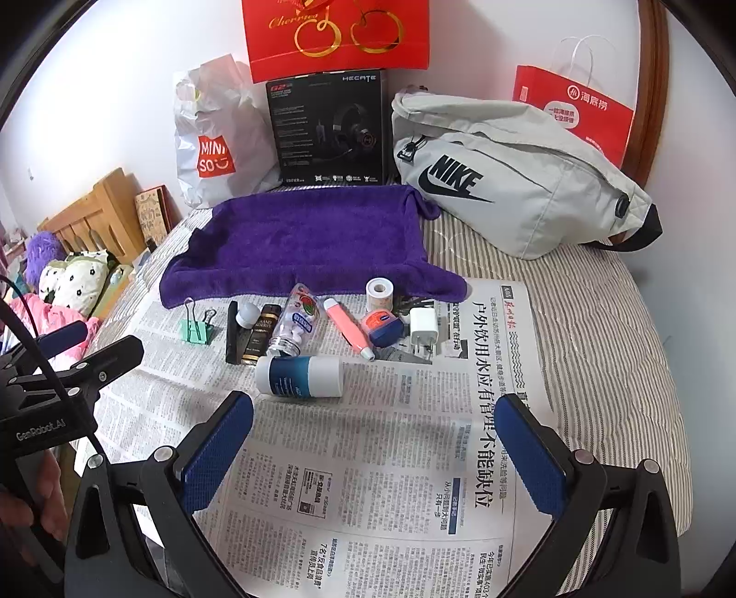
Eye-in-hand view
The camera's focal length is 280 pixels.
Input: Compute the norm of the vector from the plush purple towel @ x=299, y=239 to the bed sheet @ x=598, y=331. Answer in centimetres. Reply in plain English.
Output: The segment joining the plush purple towel @ x=299, y=239 and the bed sheet @ x=598, y=331 has a length of 43.3 cm.
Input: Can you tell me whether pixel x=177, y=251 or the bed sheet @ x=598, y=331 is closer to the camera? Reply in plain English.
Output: Between the bed sheet @ x=598, y=331 and pixel x=177, y=251, the nearer to the camera turns out to be the bed sheet @ x=598, y=331.
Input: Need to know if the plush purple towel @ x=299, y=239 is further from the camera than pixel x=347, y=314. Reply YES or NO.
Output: YES
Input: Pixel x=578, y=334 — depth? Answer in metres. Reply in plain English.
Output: In this image, the depth of pixel x=578, y=334 is roughly 0.276 m.
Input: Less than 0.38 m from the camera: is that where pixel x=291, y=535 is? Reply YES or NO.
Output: YES
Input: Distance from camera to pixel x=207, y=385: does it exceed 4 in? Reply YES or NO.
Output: YES
